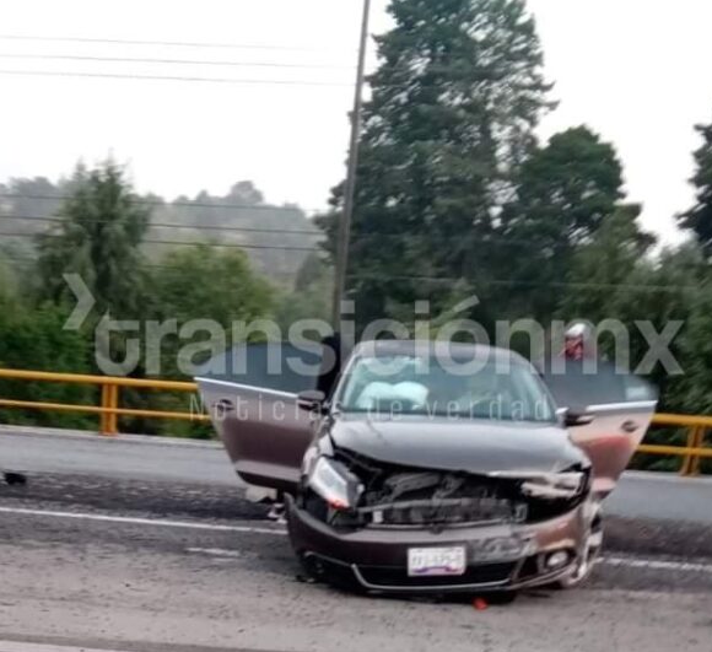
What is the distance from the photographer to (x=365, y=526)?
6427 mm

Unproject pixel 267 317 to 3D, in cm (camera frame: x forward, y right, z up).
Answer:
(3778, -305, 29)

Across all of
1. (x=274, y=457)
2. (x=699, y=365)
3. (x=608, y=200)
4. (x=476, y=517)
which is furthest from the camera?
(x=608, y=200)

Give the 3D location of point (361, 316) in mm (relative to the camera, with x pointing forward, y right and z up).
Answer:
(30169, 154, 267)

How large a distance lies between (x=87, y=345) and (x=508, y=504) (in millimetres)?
24902

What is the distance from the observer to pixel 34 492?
975 centimetres

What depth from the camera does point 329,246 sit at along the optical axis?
114ft

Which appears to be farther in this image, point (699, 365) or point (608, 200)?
point (608, 200)

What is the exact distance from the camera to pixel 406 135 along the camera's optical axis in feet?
103

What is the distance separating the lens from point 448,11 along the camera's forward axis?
109 ft

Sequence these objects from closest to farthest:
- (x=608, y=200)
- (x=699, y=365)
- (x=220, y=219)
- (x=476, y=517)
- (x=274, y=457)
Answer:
(x=476, y=517) → (x=274, y=457) → (x=699, y=365) → (x=608, y=200) → (x=220, y=219)

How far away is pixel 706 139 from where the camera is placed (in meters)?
33.5

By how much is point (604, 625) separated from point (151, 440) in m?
10.7

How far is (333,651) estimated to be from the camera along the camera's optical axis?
555 cm

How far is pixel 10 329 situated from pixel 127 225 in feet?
43.0

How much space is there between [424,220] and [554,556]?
81.2 ft

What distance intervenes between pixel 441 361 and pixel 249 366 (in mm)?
1483

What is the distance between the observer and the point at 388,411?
24.4ft

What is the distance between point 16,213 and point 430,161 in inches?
758

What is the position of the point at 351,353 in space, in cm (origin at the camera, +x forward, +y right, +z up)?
(848, -3, -21)

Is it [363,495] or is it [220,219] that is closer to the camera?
[363,495]

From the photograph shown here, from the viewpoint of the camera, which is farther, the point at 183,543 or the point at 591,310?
the point at 591,310

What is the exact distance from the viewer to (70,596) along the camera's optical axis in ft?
21.2
